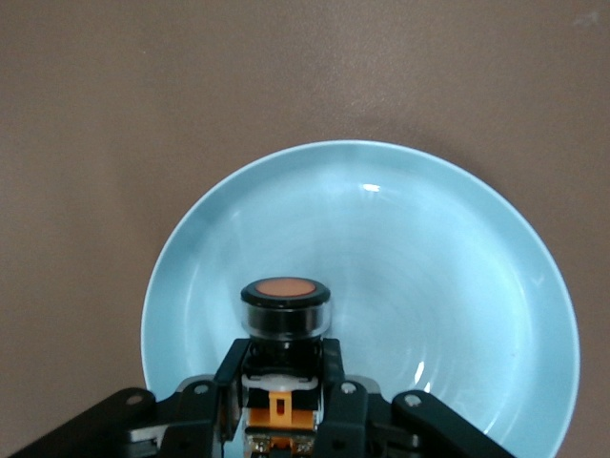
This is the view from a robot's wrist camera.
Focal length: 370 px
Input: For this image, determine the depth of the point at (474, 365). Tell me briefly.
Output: Estimated at 6.6 inches.
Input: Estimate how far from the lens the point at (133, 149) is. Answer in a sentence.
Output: It's about 7.2 inches away.
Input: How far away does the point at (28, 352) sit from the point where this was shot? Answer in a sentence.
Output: It's about 7.9 inches away.
